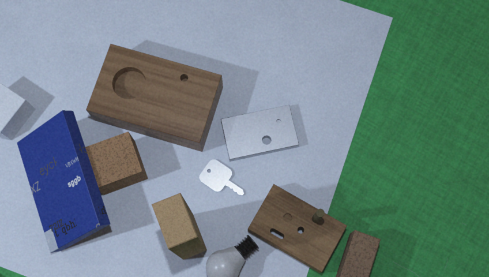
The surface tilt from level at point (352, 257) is 0 deg.
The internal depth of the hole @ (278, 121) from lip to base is 3mm.
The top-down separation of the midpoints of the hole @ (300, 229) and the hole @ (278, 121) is 108mm.
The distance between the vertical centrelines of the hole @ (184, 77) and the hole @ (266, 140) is 95mm.
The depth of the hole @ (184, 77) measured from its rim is 14mm.
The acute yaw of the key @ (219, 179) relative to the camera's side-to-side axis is 35 deg.
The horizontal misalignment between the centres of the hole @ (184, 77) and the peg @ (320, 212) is 180mm.
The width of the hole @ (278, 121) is 5mm.
